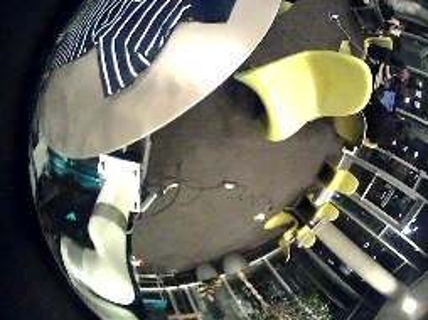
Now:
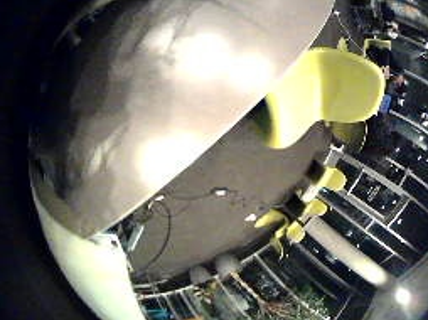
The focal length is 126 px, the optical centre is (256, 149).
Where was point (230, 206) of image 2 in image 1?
[239, 201]
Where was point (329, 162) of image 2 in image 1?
[342, 166]
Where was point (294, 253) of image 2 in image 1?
[301, 257]
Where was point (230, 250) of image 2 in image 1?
[238, 249]
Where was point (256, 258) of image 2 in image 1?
[265, 262]
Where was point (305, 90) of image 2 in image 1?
[298, 88]
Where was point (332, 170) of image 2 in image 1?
[344, 173]
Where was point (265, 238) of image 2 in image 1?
[275, 241]
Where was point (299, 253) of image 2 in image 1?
[308, 259]
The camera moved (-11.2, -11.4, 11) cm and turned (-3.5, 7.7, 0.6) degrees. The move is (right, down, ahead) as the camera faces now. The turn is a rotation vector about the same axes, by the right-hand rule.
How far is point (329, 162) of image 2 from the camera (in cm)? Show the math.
Match in image 1: (342, 166)
Lens distortion: too large to triangulate
Estimated depth ≈ 317.9 cm
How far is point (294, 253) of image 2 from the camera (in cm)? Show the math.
Match in image 1: (301, 257)
Lens distortion: too large to triangulate
Estimated depth ≈ 317.7 cm
